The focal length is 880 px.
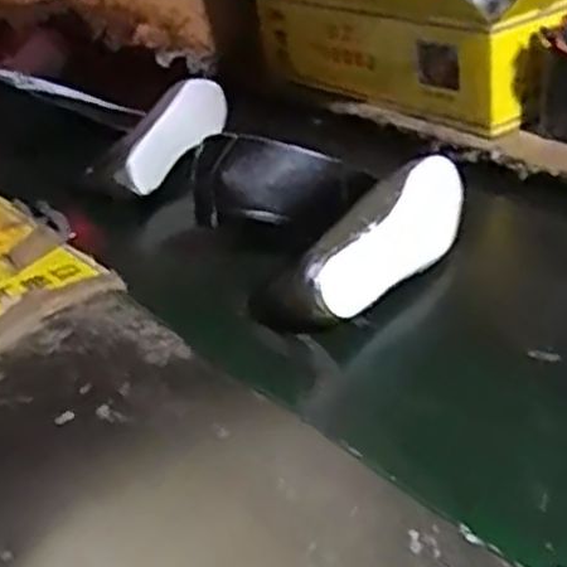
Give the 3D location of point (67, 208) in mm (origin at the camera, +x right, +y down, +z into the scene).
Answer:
(-249, -87, 1015)

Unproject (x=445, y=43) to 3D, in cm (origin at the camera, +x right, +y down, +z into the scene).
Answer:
(18.6, -27.6, 98.9)

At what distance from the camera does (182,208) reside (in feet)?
3.36

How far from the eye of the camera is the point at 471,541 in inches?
19.96

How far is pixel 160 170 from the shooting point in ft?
3.35

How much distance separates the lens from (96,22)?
1147 millimetres

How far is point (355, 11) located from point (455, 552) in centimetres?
76.7

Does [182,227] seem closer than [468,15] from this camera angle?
No

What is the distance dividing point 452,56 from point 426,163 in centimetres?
22.9

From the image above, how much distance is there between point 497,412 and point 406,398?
2.65 inches

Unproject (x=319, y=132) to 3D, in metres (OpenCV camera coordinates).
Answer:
(0.048, -0.202, 1.165)

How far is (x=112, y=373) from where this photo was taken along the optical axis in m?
0.68

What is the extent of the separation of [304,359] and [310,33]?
0.60 m

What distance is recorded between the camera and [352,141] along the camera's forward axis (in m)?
1.11

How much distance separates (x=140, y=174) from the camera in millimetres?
996

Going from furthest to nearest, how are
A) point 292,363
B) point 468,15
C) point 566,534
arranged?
point 468,15, point 292,363, point 566,534

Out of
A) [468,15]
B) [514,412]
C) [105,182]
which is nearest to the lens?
[514,412]

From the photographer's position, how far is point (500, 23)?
927 mm

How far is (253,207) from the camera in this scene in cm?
80.4

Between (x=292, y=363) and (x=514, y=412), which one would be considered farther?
(x=292, y=363)

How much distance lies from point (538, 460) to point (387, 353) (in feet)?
0.61

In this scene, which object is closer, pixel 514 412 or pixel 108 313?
pixel 514 412

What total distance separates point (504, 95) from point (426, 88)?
0.339 feet
